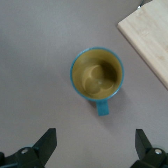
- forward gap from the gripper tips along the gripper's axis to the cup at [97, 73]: 5.7 in.
